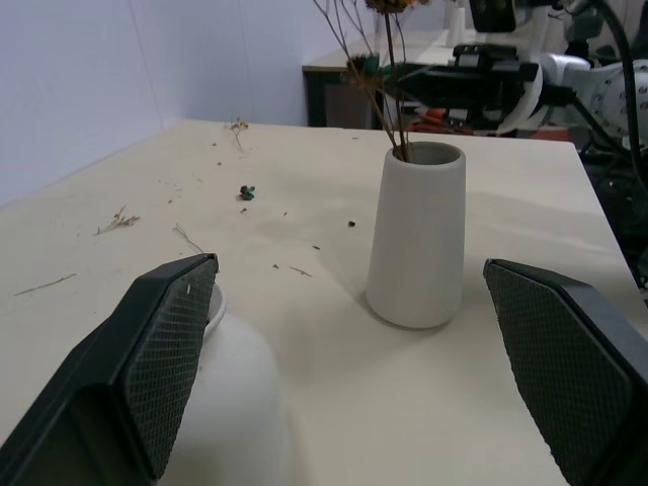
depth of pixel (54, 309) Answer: 34.7 centimeters.
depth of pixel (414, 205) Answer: 25.9 centimeters.
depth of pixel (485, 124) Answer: 28.7 centimeters.
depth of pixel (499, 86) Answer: 27.0 centimeters.
